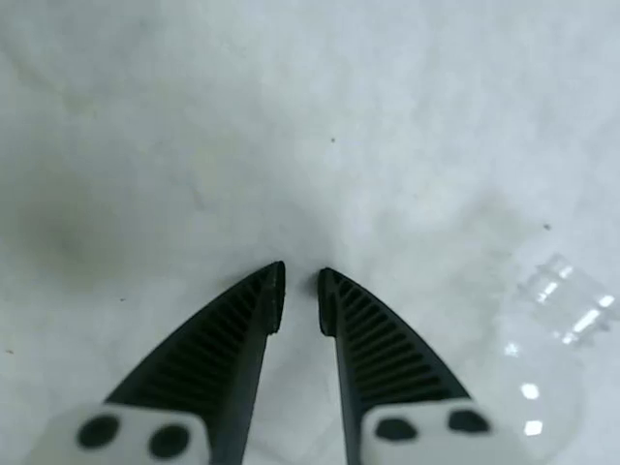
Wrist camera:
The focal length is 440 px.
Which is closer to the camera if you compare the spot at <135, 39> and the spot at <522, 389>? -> Of the two, the spot at <135, 39> and the spot at <522, 389>, the one nearest the camera is the spot at <135, 39>.
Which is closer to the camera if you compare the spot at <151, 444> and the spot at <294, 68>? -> Of the two, the spot at <151, 444> and the spot at <294, 68>, the one nearest the camera is the spot at <151, 444>.
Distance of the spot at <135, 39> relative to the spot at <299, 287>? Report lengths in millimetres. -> The vector from the spot at <299, 287> to the spot at <135, 39> has a length of 80 mm.
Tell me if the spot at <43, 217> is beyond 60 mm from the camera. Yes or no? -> Yes
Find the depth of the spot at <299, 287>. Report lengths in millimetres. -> From the lens, the spot at <299, 287> is about 133 mm away.
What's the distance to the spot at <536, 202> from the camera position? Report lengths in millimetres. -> The camera is separated from the spot at <536, 202> by 124 mm.
